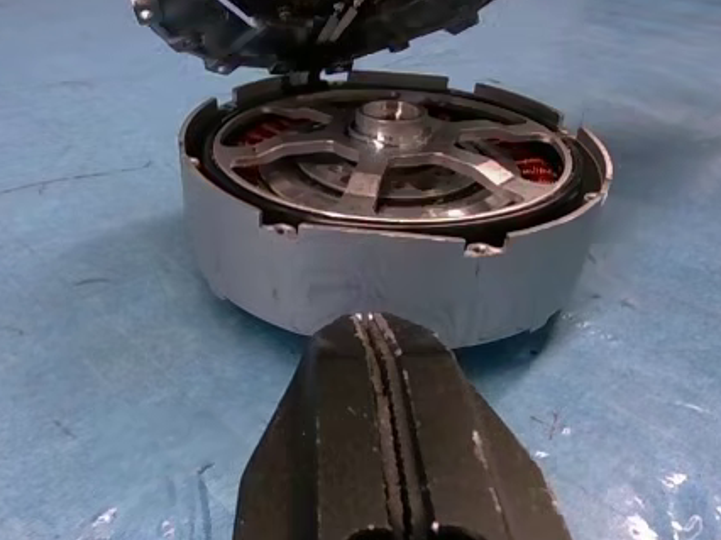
the spoked rotor at (386, 170) distance from the motor housing at (390, 229) (centimetres) = 2.4
the point at (535, 131) distance from the point at (109, 78) (centimetres) = 19.8
the point at (261, 393) distance from the point at (522, 380) (centimetres) = 5.4
